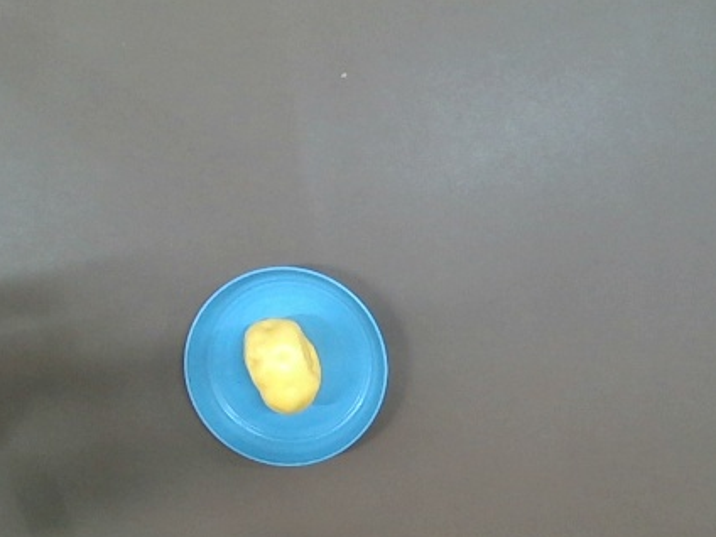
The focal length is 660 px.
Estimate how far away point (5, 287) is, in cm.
64.7
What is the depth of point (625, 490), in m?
0.662
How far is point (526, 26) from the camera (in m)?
0.596
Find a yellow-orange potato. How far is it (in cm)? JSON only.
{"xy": [284, 367], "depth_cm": 58.7}
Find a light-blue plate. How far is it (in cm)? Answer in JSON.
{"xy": [357, 402], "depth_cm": 64.0}
